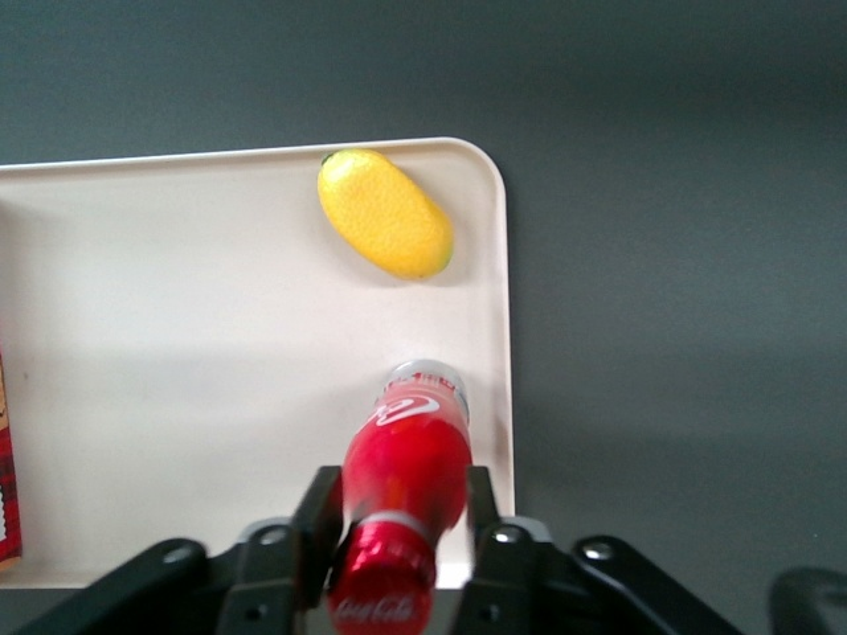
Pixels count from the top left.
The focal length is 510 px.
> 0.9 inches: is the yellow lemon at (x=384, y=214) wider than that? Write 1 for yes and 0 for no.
1
